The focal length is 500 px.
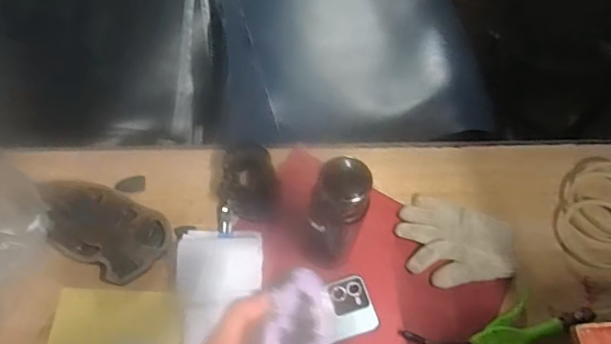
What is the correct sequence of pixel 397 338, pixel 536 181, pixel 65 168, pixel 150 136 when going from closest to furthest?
pixel 397 338
pixel 65 168
pixel 536 181
pixel 150 136

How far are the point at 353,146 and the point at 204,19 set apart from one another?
2.584ft

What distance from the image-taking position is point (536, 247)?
2.638 ft

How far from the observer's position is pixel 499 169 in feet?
2.862

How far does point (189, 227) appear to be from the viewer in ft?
2.539

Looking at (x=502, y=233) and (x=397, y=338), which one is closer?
(x=397, y=338)

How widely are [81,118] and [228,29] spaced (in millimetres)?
453

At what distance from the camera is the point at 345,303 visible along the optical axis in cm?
72.0

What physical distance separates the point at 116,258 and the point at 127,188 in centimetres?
12.6

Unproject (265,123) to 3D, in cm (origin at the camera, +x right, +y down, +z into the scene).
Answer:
(-8.9, -10.9, 112.3)

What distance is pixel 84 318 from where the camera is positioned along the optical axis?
0.691m

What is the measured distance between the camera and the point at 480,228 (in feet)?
2.590

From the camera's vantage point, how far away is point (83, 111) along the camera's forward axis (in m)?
1.310

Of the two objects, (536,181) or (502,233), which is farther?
(536,181)

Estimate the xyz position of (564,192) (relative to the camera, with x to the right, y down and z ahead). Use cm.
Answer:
(44.2, 3.6, 85.5)

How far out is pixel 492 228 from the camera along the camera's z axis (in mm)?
788

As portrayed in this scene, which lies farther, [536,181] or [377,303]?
[536,181]

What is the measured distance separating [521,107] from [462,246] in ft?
2.902

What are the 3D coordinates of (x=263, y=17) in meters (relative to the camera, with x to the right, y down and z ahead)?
(-0.113, -0.414, 1.342)

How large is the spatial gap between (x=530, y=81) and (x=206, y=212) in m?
1.087

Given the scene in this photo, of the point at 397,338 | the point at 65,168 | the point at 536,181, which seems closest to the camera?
the point at 397,338

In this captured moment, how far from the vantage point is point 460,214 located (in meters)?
0.804

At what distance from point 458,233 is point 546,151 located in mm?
255
